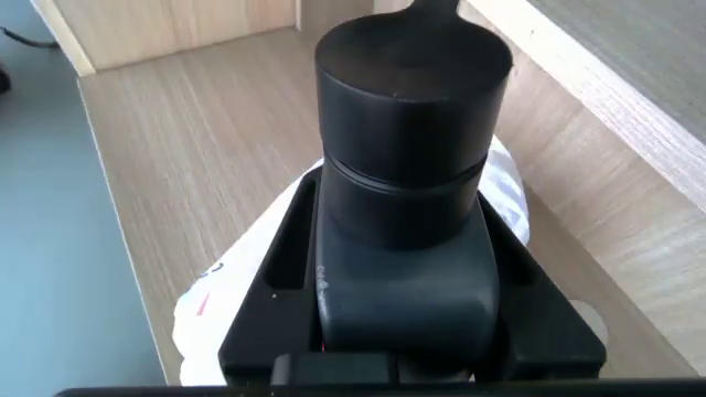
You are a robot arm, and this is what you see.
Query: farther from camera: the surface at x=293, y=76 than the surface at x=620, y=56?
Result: yes
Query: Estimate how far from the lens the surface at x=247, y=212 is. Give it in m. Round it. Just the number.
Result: 0.42
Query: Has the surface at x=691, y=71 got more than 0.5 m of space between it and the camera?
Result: no
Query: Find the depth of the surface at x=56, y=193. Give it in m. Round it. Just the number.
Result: 1.09
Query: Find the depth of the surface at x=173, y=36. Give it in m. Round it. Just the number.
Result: 0.54
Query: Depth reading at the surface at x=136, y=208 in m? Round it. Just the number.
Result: 0.40
